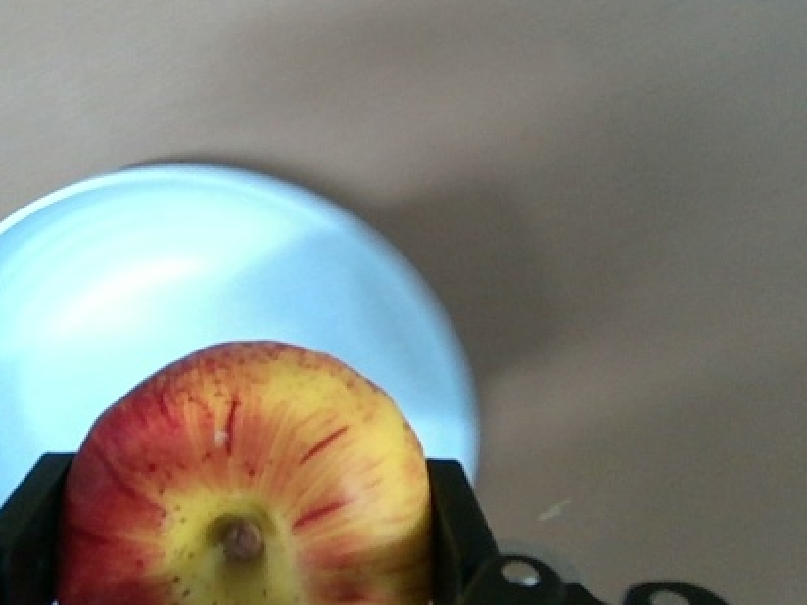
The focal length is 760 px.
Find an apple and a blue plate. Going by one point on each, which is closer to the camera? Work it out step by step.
Apple: pixel (245, 515), depth ≈ 12.5 cm
Blue plate: pixel (145, 265), depth ≈ 27.2 cm
Compare the depths: 12.5 < 27.2
Closer: apple
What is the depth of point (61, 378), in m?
0.283
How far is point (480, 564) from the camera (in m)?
0.118
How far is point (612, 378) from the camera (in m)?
0.281
